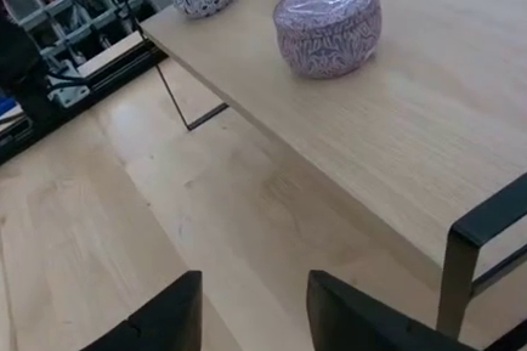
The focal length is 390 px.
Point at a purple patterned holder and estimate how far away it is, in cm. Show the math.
Pixel: (329, 27)
Edge pixels: (278, 37), (378, 37)
Size in the image = 378 - 278 = 100 px
Real size ≈ 5.8 cm
Distance = focal length × real size / size in the image = 390 × 5.8 / 100 = 22.6 cm
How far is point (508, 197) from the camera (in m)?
0.12
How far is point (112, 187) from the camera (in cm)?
50.6
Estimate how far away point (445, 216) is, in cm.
16.0
